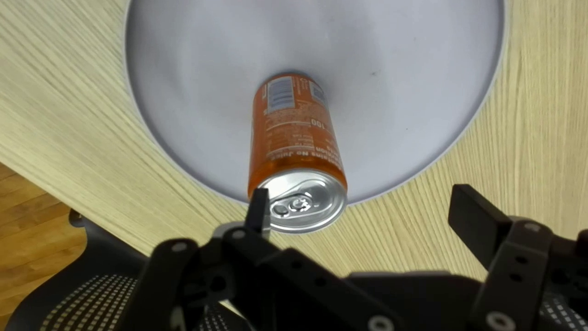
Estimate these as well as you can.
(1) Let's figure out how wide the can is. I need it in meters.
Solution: 0.052
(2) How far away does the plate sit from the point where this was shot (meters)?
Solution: 0.247
